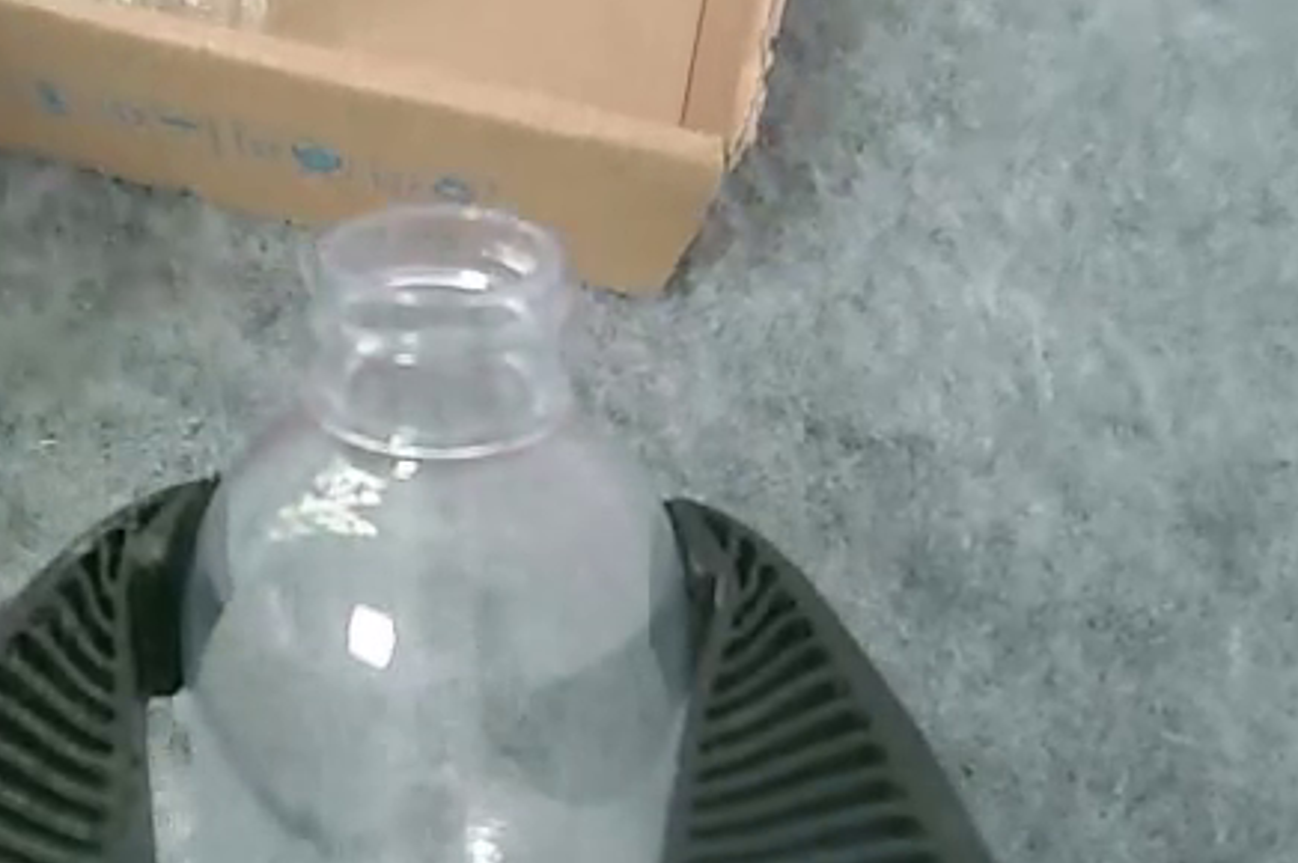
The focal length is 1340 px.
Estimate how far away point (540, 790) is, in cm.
11.8
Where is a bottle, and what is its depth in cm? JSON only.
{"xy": [439, 644], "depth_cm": 11.7}
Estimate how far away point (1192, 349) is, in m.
0.233
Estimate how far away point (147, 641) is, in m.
0.117
